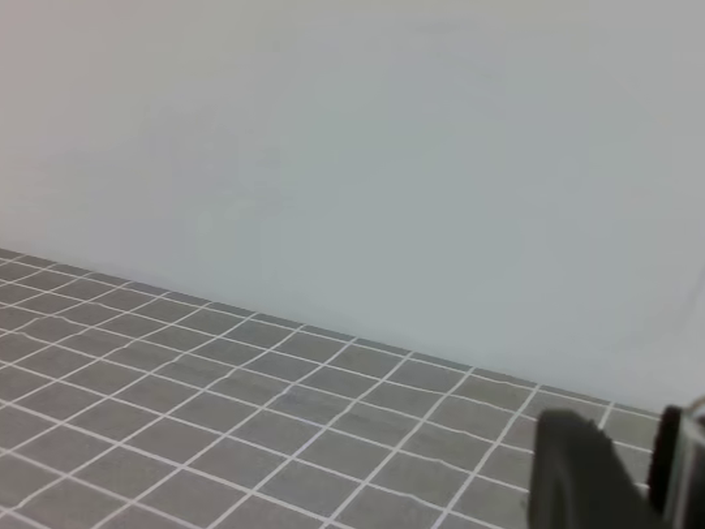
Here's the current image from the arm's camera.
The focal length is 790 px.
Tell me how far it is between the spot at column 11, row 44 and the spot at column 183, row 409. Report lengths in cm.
42.0 cm
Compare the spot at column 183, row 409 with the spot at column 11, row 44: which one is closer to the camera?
The spot at column 183, row 409
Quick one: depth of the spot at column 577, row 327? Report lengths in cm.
53.6 cm
